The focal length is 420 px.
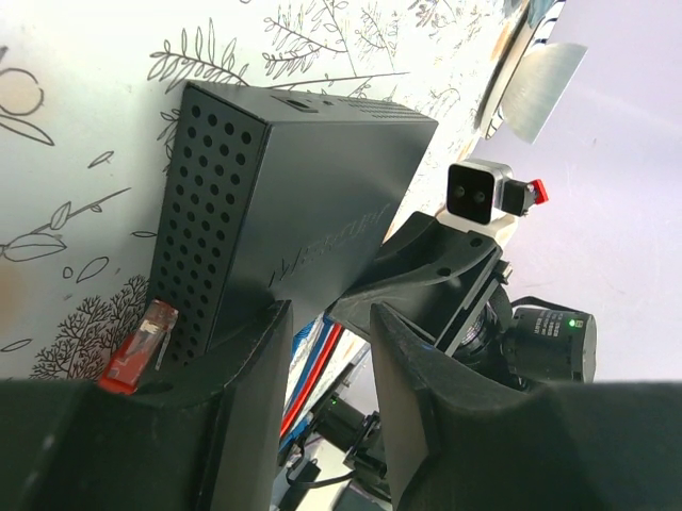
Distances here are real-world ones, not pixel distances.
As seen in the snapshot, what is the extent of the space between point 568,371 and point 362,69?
249 millimetres

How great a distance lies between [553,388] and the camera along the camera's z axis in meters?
0.033

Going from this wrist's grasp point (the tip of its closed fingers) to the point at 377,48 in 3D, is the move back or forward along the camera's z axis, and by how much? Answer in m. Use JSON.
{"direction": "forward", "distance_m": 0.022}

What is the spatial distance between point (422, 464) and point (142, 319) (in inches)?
3.48

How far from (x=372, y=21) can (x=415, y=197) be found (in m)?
0.274

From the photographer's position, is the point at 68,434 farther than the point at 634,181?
No

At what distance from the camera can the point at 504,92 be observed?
0.466 m

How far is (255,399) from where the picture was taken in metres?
0.082

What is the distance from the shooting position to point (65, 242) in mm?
88

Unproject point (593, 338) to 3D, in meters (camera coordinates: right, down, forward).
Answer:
(0.189, 0.057, 0.301)

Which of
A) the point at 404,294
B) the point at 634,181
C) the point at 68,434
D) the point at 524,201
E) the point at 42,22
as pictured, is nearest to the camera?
the point at 68,434

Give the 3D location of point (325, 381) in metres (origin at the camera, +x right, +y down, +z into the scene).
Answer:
(-0.009, 0.157, 0.539)

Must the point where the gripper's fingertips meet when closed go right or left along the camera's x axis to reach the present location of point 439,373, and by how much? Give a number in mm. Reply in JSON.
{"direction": "right", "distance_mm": 22}

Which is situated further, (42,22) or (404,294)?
(404,294)

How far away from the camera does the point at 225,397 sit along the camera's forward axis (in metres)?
0.066

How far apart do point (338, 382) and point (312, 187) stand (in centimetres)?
56.6

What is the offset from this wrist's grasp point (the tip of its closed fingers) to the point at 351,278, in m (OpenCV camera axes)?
(0.012, -0.008, 0.084)

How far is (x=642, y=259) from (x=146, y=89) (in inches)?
28.85

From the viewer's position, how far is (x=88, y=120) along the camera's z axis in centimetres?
7.8

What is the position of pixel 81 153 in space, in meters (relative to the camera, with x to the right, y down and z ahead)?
(-0.049, -0.021, 0.081)

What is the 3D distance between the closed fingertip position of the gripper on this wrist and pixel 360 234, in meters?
0.062

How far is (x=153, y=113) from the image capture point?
9.1 cm

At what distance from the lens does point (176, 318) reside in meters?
0.117

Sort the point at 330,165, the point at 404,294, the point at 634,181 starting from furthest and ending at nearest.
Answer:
the point at 634,181, the point at 404,294, the point at 330,165

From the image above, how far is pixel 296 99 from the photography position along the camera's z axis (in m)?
0.121

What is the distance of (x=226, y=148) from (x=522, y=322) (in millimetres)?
290

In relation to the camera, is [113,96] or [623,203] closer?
[113,96]
